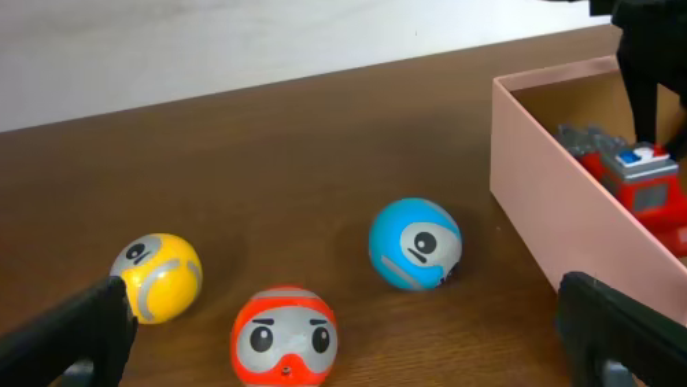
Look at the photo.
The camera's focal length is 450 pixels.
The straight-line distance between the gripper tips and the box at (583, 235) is 18.2 cm.
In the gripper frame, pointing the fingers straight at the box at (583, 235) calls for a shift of 12.2 cm to the right and 7.2 cm down.
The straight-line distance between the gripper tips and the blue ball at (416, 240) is 17.5 cm.
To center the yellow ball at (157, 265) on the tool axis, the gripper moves 11.9 cm to the left and 11.9 cm down.
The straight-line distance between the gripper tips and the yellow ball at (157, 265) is 22.1 cm.
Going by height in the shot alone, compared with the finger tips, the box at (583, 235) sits higher.
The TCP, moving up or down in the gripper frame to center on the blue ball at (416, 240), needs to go 9.7 cm down.
